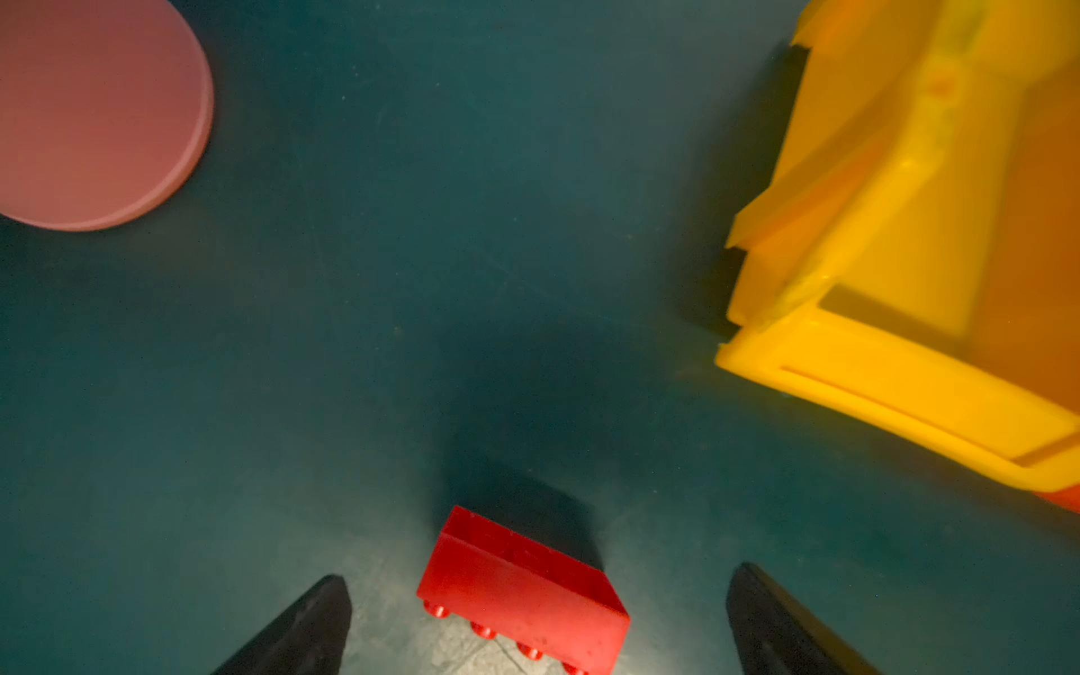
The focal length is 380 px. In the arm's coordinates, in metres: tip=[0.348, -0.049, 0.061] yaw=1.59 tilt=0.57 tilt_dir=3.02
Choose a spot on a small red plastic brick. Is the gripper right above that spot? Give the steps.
Small red plastic brick: at (526, 594)
Going straight down, the gripper lands at: (524, 505)
Offset right in the image ≈ 0.000 m
Offset up in the image ≈ -0.018 m
Image right, in the arm's axes = (cos(yaw), sin(yaw)) = (cos(1.59), sin(1.59)) = (-0.019, 1.000)
Image up, in the arm's axes = (-sin(yaw), cos(yaw)) = (-1.000, -0.019)
Move = offset right × image right + offset up × image up = 0.000 × (-0.019, 1.000) + (-0.018) × (-1.000, -0.019) = (0.018, 0.000) m
Goal = tip + move = (0.348, -0.049) + (0.018, 0.000) = (0.366, -0.049) m
Distance to move = √(0.018² + 0.000²) = 0.018 m
Lined up (within 0.02 m)? 0.018 < 0.02, so yes
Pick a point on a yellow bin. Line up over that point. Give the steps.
Yellow bin: at (905, 307)
Going straight down, the gripper lands at: (524, 505)
Offset right in the image ≈ 0.162 m
Offset up in the image ≈ 0.073 m
Image right, in the arm's axes = (cos(yaw), sin(yaw)) = (cos(1.59), sin(1.59)) = (-0.019, 1.000)
Image up, in the arm's axes = (-sin(yaw), cos(yaw)) = (-1.000, -0.019)
Move = offset right × image right + offset up × image up = 0.162 × (-0.019, 1.000) + 0.073 × (-1.000, -0.019) = (-0.076, 0.161) m
Goal = tip + move = (0.348, -0.049) + (-0.076, 0.161) = (0.272, 0.112) m
Distance to move = √((-0.076)² + 0.161²) = 0.178 m
Lined up before moving (within 0.02 m)? 0.178 ≥ 0.02, so no
